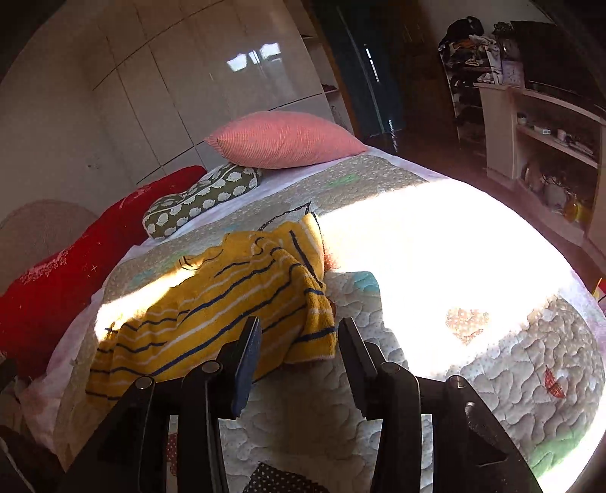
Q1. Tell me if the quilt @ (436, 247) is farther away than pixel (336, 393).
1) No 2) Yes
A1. 2)

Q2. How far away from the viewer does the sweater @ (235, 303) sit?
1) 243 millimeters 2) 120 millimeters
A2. 1)

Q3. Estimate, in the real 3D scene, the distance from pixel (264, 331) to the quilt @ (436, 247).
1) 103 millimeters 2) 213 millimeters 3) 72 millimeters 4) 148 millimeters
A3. 2)

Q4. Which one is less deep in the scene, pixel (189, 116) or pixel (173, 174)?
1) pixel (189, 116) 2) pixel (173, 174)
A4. 2)

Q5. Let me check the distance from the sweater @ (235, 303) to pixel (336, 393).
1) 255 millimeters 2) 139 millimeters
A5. 2)

